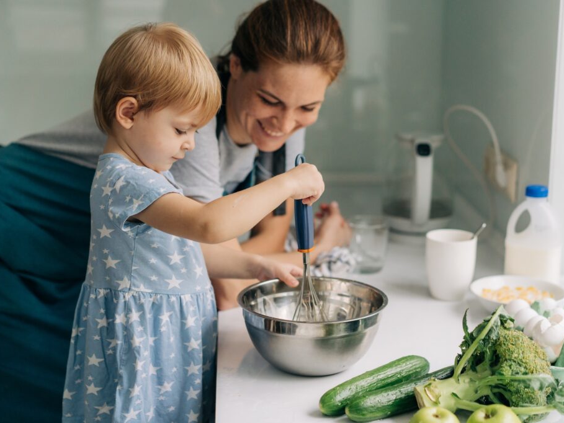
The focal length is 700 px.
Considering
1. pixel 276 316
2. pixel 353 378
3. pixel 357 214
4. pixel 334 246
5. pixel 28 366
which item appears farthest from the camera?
pixel 357 214

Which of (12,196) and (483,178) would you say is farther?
(483,178)

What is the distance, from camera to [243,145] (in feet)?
4.85

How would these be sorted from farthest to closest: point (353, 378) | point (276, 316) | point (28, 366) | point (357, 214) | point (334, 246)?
point (357, 214), point (334, 246), point (28, 366), point (276, 316), point (353, 378)

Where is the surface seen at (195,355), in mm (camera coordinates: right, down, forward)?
(-133, 220, 1068)

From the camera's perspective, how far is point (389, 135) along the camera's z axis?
217cm

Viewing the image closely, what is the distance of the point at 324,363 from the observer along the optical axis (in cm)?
96

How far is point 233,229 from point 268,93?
0.45m

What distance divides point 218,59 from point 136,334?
2.18ft

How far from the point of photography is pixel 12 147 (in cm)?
146

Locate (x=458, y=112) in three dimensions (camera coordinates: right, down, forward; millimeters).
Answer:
(515, -289, 2028)

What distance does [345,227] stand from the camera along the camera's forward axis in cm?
166

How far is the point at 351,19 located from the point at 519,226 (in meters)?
0.84

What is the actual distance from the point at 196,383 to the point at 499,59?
1.10m

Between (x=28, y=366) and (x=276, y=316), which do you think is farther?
(x=28, y=366)

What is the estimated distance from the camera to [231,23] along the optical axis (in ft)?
6.68

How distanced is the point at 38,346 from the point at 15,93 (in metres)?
1.00

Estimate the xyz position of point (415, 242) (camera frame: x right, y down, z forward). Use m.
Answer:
(0.33, 0.08, 1.73)

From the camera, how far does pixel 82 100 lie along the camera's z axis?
2.07 metres

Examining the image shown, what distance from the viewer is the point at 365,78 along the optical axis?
213 centimetres

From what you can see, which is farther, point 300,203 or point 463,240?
point 463,240

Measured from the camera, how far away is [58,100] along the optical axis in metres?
2.07

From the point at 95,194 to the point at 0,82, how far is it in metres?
1.22
